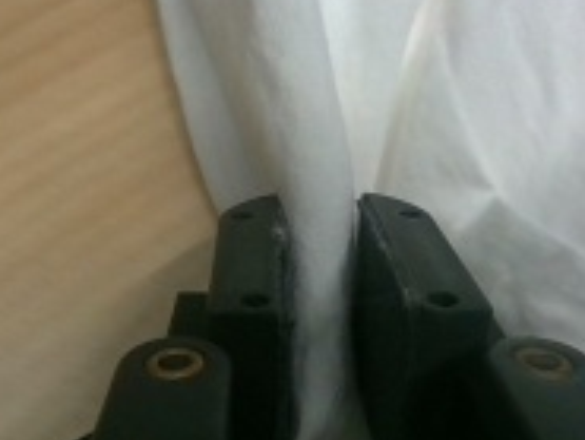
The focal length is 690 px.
Tell me whether the spot at (507, 115) is closer to the camera than the spot at (1, 257). Return a boolean.
false
Tell me how far into the scene the spot at (573, 175) sits, measured from the camera. No need to be exact.
approx. 15 centimeters
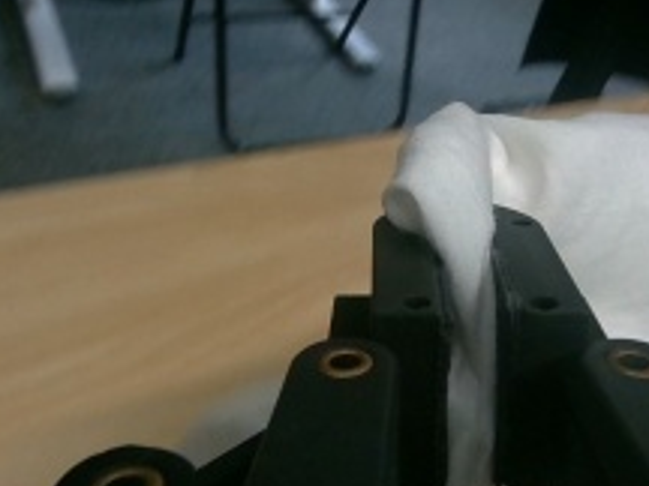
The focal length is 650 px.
Tell me whether the spot at (500, 7) is closer to the camera than the spot at (73, 97). Return a boolean.
false
Tell me how far into the scene the spot at (118, 229) sits, measured from the camera. No need to be exact.
approx. 35 centimeters
